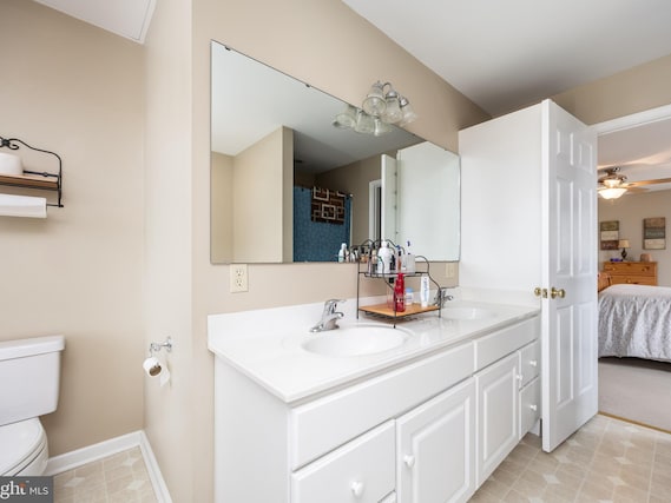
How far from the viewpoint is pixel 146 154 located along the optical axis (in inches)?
73.5

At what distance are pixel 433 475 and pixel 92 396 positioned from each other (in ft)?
5.98

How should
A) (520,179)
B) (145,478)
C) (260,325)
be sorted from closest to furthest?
(260,325)
(145,478)
(520,179)

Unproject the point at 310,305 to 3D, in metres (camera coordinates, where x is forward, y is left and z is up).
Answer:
(1.45, 0.11, -0.25)

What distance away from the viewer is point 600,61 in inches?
77.9

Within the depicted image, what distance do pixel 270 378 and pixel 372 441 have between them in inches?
14.4

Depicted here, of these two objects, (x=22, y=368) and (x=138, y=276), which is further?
(x=138, y=276)

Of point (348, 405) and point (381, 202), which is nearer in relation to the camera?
point (348, 405)

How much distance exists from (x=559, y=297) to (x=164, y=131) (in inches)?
90.5

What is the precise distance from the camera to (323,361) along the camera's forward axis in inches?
38.8

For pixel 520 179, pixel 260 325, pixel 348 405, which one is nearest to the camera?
pixel 348 405

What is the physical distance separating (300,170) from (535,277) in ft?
5.18

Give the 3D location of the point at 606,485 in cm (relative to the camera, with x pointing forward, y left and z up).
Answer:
(152, -137, -119)

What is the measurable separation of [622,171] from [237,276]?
5.83 metres

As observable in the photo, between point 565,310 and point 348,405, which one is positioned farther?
point 565,310

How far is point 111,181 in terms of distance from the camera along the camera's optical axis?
1.83 metres

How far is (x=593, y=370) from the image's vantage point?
2.16m

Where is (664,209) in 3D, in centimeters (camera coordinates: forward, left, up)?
(557, -615, 79)

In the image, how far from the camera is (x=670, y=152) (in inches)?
141

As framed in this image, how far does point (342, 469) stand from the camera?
33.6 inches

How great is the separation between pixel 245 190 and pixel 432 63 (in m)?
1.60

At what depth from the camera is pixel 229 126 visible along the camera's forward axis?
1.25 m

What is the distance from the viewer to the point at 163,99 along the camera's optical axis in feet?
4.93
